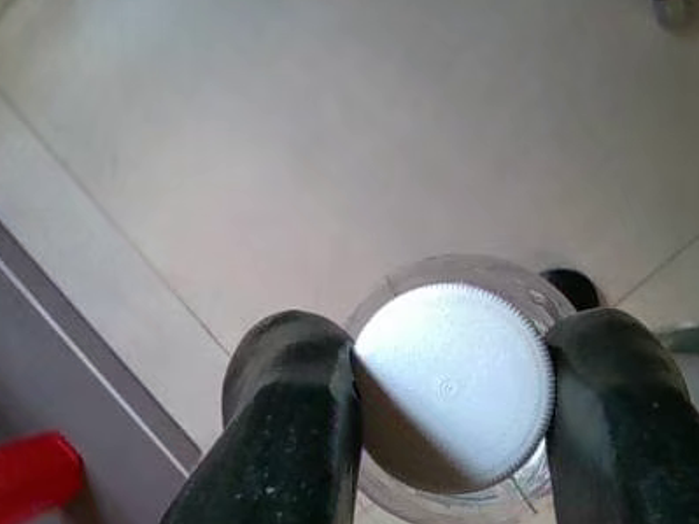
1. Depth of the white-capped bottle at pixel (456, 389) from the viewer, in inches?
around 3.4 inches
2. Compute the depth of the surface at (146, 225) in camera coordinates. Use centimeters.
around 71.1 centimeters
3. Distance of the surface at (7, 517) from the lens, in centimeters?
around 63.2 centimeters
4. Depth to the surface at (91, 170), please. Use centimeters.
around 71.9 centimeters
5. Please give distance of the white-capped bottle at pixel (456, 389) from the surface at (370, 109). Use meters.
around 0.593 meters
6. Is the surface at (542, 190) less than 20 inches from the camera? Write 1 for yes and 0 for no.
0
